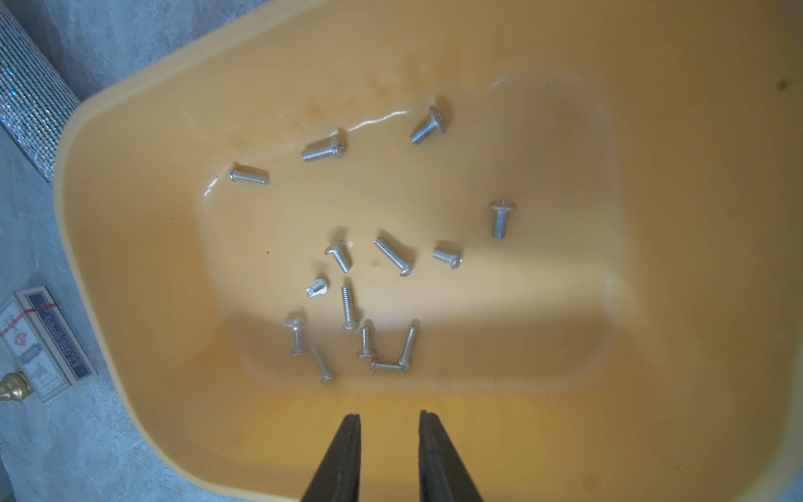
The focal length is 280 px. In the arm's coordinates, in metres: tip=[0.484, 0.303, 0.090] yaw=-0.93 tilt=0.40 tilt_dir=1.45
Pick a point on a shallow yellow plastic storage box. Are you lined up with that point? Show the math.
Shallow yellow plastic storage box: pixel (606, 373)
Where the gripper would land: (425, 340)
Gap right in the image ≈ 0.086 m
Gap up in the image ≈ -0.003 m
Image right, in the arm's axes = (cos(yaw), sin(yaw)) = (cos(-0.93), sin(-0.93)) = (0.598, -0.802)
Image up, in the arm's axes = (-sin(yaw), cos(yaw)) = (0.802, 0.598)
Move = gap right · image right + gap up · image up = 0.086 · (0.598, -0.802) + (-0.003) · (0.802, 0.598) = (0.049, -0.071) m
New position = tip + move = (0.484, 0.303) + (0.049, -0.071) = (0.533, 0.232) m
Distance to move = √(0.049² + (-0.071)²) = 0.086 m
Lined up (within 0.02 m)? 0.086 ≥ 0.02, so no
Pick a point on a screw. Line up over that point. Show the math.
Screw: pixel (433, 122)
Where the gripper would land: (425, 340)
Gap right in the image ≈ 0.002 m
Gap up in the image ≈ 0.102 m
Image right, in the arm's axes = (cos(yaw), sin(yaw)) = (cos(-0.93), sin(-0.93)) = (0.598, -0.802)
Image up, in the arm's axes = (-sin(yaw), cos(yaw)) = (0.802, 0.598)
Move = gap right · image right + gap up · image up = 0.002 · (0.598, -0.802) + 0.102 · (0.802, 0.598) = (0.083, 0.059) m
New position = tip + move = (0.484, 0.303) + (0.083, 0.059) = (0.567, 0.362) m
Distance to move = √(0.083² + 0.059²) = 0.102 m
Lined up already (within 0.02 m)? 0.102 ≥ 0.02, so no
